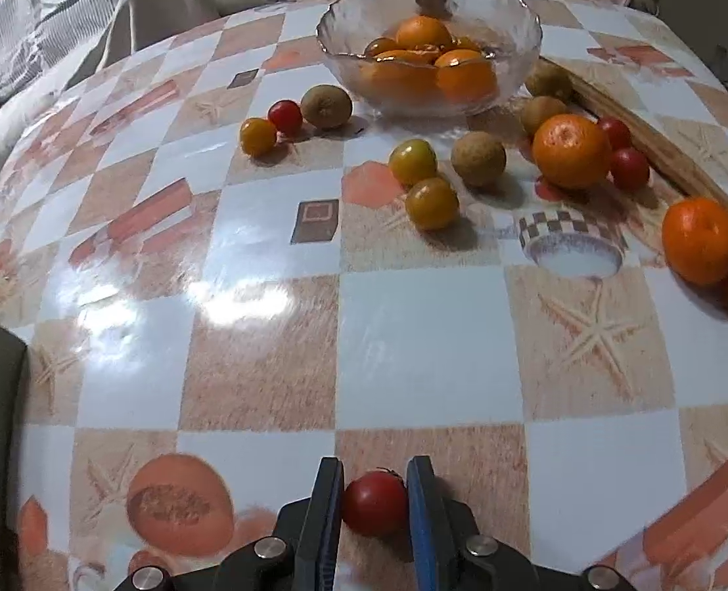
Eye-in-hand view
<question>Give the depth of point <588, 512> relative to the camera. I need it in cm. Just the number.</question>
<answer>10.6</answer>
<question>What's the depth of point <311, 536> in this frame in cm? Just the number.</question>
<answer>7.7</answer>
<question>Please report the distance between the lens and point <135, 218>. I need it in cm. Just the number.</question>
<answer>21.1</answer>
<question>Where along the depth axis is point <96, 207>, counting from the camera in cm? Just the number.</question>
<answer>23.0</answer>
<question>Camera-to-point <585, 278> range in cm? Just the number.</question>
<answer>14.9</answer>
